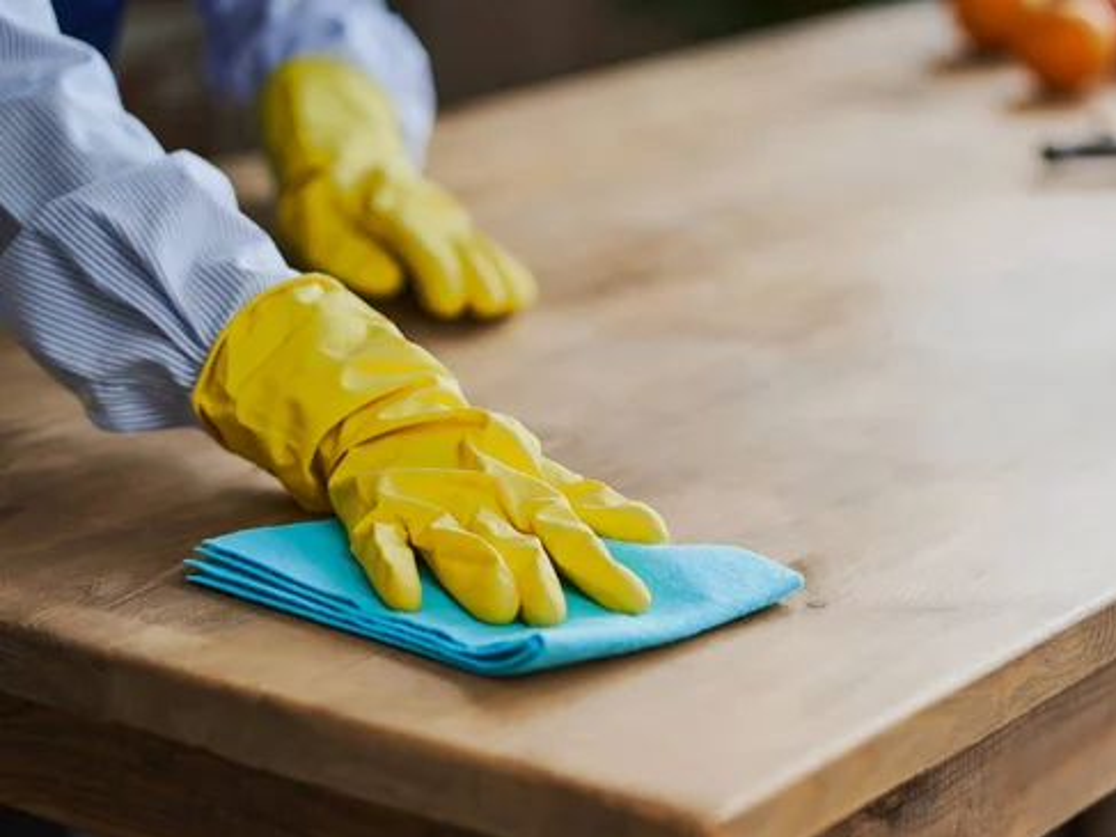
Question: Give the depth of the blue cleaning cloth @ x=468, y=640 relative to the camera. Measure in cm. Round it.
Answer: Approx. 131 centimetres

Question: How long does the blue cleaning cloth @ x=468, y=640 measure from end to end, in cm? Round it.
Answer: Approx. 24 centimetres

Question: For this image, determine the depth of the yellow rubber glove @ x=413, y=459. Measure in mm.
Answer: Approx. 1433 millimetres

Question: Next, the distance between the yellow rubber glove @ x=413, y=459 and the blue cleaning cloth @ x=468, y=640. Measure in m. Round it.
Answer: Approx. 0.15 metres

